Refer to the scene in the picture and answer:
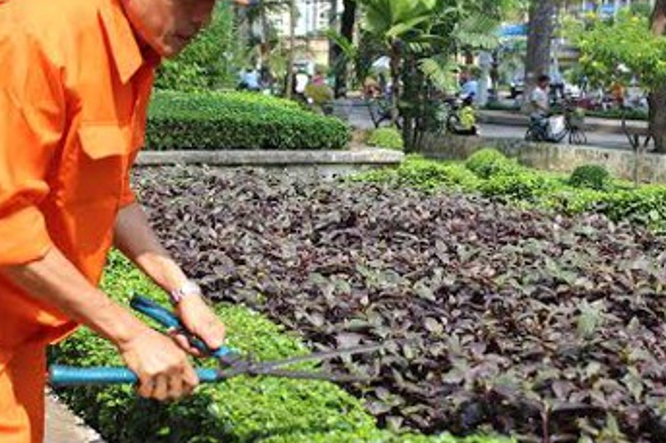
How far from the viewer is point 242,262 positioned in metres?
5.82

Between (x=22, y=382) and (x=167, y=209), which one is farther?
(x=167, y=209)

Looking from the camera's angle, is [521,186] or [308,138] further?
[308,138]

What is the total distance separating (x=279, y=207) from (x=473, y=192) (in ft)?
6.84

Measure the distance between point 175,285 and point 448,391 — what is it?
781mm

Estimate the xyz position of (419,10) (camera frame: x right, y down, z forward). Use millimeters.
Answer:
(1173, -2873, 18723)

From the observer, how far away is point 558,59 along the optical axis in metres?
62.0

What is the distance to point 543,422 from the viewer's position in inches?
126

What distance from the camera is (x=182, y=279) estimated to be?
3231mm

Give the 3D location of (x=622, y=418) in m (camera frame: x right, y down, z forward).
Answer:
(0.67, 0.46, 3.21)

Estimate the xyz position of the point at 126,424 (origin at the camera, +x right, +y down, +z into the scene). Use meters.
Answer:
(-0.63, 0.62, 4.24)

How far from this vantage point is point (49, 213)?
2.81 meters

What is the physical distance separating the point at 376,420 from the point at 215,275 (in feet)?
6.23

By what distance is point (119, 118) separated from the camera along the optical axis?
9.16 feet

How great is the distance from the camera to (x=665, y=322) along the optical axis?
4.26 metres

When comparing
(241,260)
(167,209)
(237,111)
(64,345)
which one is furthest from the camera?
(237,111)

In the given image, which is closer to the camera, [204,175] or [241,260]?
[241,260]

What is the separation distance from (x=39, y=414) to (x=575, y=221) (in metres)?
4.42

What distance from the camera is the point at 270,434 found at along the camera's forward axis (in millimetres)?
3368

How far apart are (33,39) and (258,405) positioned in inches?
50.5

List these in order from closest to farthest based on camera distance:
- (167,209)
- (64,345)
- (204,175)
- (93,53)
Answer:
1. (93,53)
2. (64,345)
3. (167,209)
4. (204,175)

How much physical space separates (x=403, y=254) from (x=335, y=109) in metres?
22.7

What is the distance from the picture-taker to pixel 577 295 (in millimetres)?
4794
